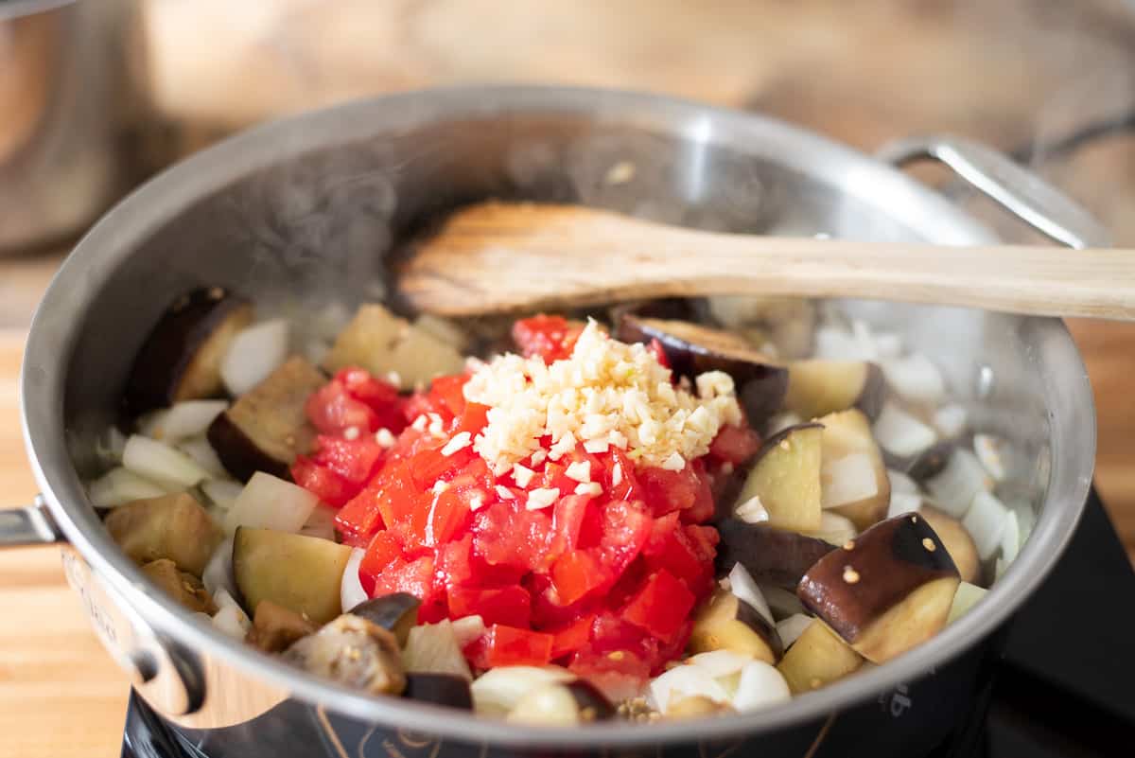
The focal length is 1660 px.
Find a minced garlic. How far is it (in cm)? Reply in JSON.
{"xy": [598, 405], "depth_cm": 36.3}
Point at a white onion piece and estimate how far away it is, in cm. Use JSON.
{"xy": [511, 685], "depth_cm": 32.8}
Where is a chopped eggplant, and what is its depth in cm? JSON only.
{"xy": [714, 358], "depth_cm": 40.0}
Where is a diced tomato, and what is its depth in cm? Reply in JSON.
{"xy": [493, 605], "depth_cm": 34.9}
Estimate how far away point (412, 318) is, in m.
0.45
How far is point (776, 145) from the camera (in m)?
0.45
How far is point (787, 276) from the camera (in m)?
0.41
